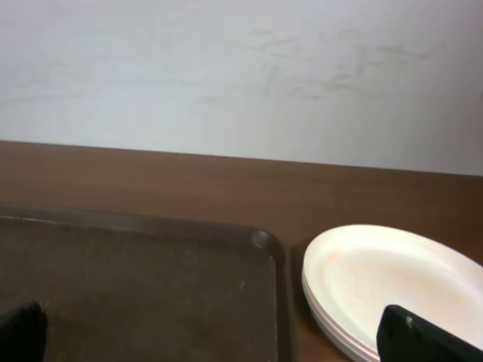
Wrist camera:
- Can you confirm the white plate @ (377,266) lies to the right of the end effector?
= Yes.
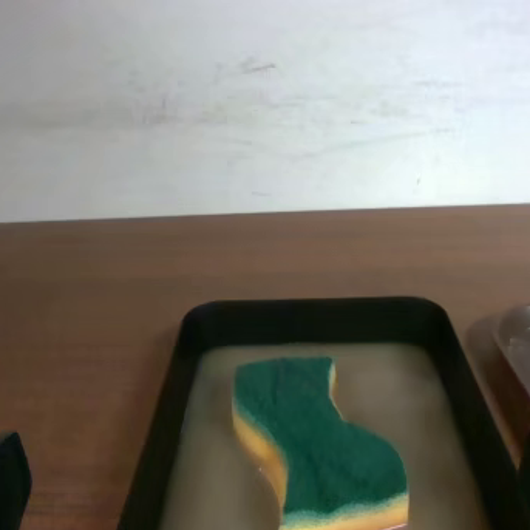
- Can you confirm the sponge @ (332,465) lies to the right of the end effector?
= Yes.
